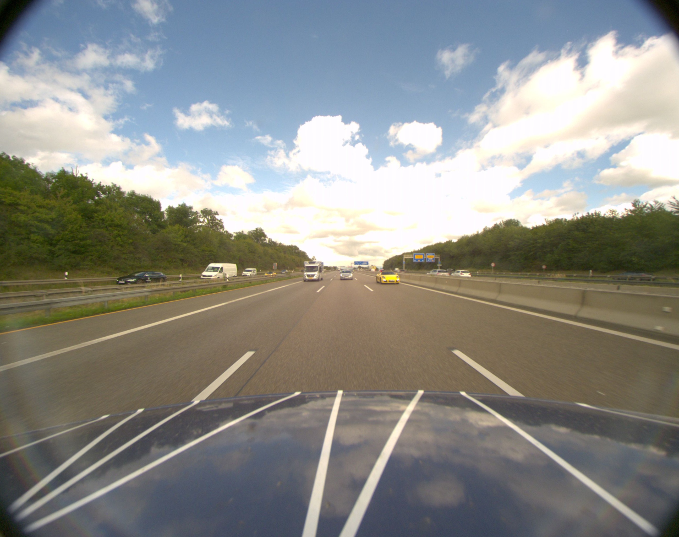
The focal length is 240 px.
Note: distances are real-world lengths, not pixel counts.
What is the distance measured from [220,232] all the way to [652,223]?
274 ft

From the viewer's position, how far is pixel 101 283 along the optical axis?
75.2ft

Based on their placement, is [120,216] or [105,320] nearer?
[105,320]

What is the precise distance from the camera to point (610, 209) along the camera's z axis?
45319 millimetres

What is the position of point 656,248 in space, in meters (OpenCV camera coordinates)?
(49.50, -3.45, 37.34)

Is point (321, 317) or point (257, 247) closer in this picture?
point (321, 317)

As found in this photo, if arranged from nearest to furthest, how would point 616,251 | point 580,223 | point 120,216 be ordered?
point 120,216 < point 616,251 < point 580,223

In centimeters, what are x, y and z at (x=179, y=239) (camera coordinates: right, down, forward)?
(-2626, -507, 3877)

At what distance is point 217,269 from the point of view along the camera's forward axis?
31956 millimetres

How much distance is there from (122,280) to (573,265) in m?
75.9

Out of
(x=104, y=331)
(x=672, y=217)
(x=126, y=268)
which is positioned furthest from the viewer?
(x=672, y=217)

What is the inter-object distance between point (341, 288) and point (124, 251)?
28.7 metres

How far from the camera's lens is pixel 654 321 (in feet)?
16.7

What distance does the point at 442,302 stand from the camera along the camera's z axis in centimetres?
1100

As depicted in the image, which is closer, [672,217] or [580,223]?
[672,217]

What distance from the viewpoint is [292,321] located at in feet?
25.9

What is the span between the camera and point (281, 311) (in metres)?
9.72

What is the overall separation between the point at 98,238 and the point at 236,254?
32.0m

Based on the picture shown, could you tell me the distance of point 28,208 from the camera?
2123cm

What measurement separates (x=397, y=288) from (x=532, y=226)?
7215cm

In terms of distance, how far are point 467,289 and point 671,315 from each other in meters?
7.98

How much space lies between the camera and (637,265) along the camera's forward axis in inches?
1517

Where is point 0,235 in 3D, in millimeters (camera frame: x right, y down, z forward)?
(-27412, -2882, 19180)
